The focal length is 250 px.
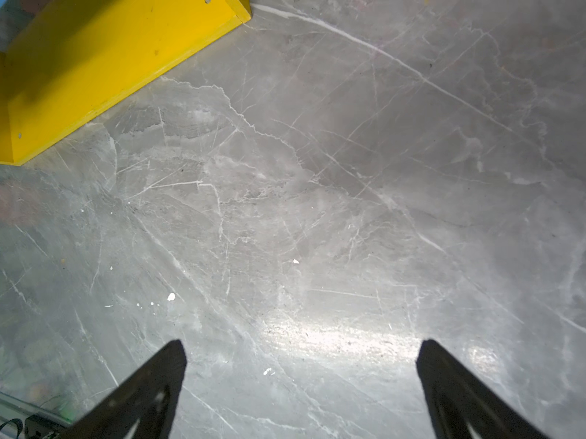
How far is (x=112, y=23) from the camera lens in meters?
0.335

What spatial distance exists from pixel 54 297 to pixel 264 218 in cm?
41.8

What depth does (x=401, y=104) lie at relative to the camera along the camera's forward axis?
0.205 metres

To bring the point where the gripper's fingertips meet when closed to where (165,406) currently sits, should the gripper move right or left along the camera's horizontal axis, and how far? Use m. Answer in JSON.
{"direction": "left", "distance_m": 0.046}

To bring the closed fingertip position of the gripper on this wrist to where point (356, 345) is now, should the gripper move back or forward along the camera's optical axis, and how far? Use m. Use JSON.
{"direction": "forward", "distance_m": 0.129}

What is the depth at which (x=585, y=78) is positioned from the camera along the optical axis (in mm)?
158

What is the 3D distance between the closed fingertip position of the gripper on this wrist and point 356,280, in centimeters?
14.0

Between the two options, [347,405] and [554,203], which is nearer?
[554,203]

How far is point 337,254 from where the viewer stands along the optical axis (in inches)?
9.06

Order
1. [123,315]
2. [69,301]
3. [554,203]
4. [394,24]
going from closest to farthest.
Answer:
[554,203], [394,24], [123,315], [69,301]

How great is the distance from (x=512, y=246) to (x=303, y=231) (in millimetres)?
164

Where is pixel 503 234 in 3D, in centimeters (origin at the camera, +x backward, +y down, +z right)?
(-17.9, 1.1, 15.7)

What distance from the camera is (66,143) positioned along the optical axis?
15.96 inches

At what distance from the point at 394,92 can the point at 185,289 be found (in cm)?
30.1

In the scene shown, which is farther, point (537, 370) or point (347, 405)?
point (347, 405)

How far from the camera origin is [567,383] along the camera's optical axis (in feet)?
0.547

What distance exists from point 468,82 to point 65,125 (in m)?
0.529

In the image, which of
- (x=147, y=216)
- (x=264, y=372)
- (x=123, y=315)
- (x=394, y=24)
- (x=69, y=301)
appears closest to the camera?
(x=394, y=24)

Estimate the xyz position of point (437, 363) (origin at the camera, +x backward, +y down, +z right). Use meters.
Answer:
(-0.079, 0.043, 0.047)

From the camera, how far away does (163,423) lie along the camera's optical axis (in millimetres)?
86

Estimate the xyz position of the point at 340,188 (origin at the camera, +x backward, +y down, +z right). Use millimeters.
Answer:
(-228, -27, 45)

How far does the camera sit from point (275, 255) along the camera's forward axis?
0.842 feet

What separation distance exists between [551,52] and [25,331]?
0.781m

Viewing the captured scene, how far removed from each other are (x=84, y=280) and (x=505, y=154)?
1.768 feet

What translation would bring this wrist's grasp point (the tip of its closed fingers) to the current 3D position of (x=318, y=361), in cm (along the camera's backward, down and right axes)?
(-14.4, 8.0, 2.3)

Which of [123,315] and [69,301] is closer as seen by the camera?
[123,315]

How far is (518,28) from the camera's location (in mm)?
172
